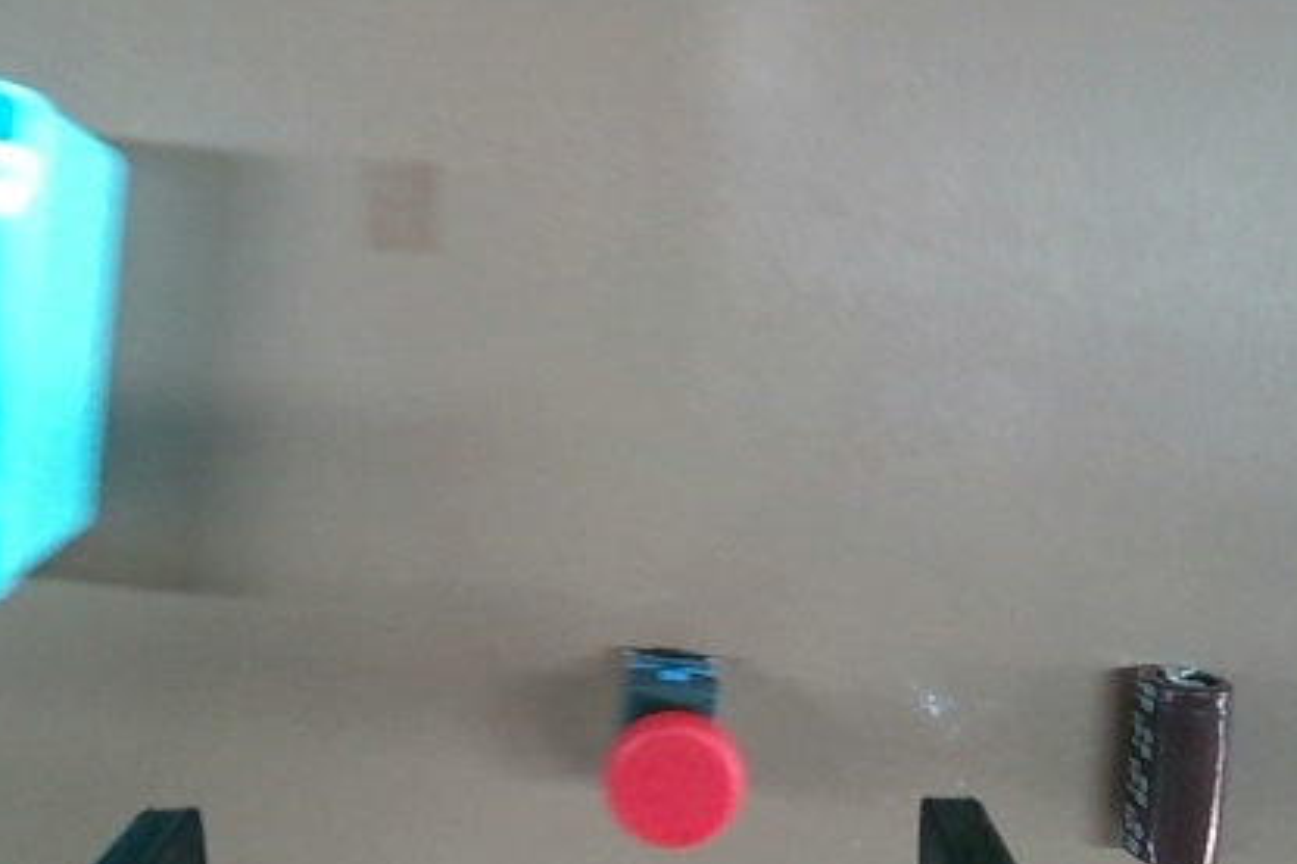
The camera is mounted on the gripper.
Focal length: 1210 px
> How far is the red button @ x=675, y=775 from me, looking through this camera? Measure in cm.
33.2 centimetres.
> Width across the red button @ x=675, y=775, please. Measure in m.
0.039 metres.
